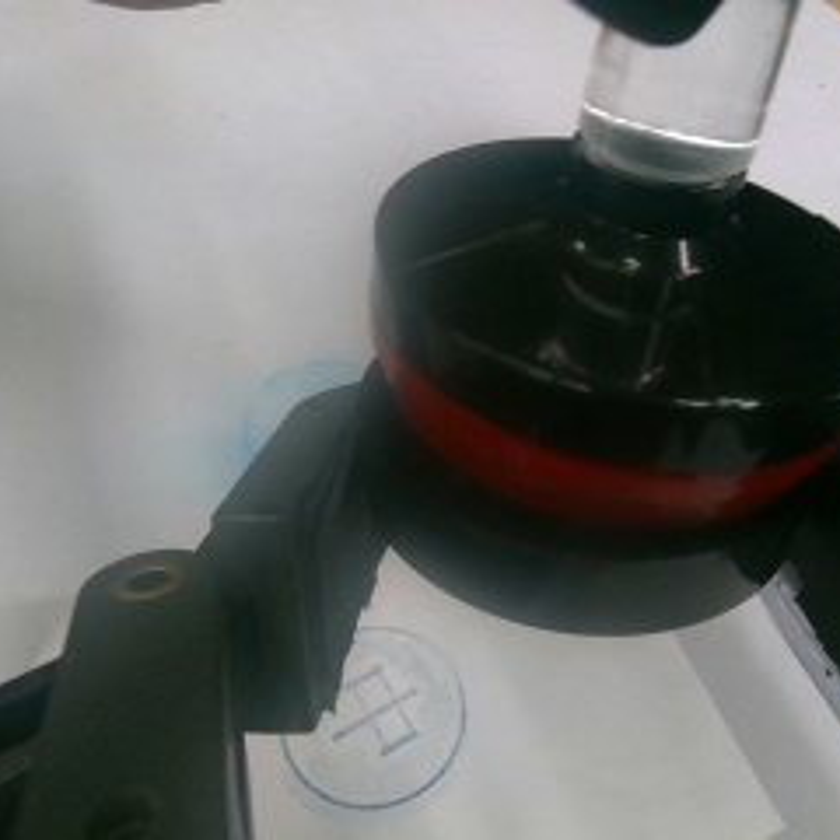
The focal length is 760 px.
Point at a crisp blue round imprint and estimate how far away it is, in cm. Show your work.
Location: (376, 754)
Edge pixels: (333, 798), (437, 653)
Apparent size = √((437 - 333)² + (798 - 653)²) = 178 px
Real size ≈ 3.6 cm
Depth = focal length · real size / apparent size = 760 · 3.6 / 178 = 15.4 cm
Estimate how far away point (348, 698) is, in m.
0.165
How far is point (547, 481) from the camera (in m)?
0.072
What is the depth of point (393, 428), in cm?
8.4
